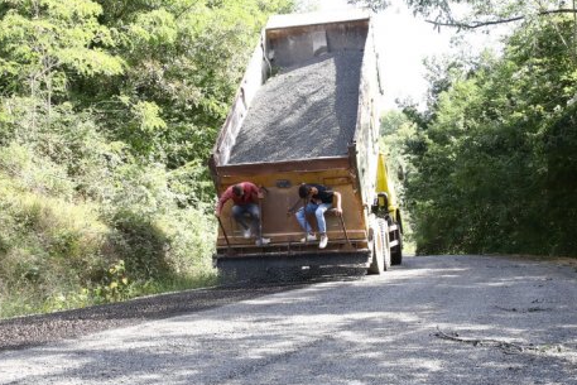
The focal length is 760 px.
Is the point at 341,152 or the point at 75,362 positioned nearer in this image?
the point at 75,362

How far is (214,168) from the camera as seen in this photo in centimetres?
1131

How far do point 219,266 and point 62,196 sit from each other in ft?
10.8

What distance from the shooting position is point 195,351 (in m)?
5.54

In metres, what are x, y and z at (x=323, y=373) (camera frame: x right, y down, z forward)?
(0.22, 1.11, 4.68)

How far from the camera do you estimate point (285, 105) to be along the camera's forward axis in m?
12.4

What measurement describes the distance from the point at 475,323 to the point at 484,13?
11.7 m

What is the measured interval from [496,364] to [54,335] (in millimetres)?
3862

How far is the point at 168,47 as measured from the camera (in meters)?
18.3

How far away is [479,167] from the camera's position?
75.5 ft

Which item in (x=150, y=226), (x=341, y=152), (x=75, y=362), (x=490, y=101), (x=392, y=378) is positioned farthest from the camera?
(x=490, y=101)

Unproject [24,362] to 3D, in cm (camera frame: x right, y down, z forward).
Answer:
(-184, 119, 539)

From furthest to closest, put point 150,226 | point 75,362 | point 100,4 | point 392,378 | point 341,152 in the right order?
point 100,4, point 150,226, point 341,152, point 75,362, point 392,378

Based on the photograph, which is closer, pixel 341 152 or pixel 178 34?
pixel 341 152

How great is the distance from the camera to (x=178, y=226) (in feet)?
46.3

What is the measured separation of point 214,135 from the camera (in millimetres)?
18441

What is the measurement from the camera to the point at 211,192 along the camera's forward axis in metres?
17.1

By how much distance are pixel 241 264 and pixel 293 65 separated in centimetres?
398

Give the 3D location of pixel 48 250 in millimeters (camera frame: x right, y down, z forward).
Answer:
(-3493, 846, 11204)

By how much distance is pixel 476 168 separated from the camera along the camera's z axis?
2324 centimetres

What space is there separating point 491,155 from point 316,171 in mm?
12536

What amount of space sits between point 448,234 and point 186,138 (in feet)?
47.4

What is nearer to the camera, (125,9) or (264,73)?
(264,73)
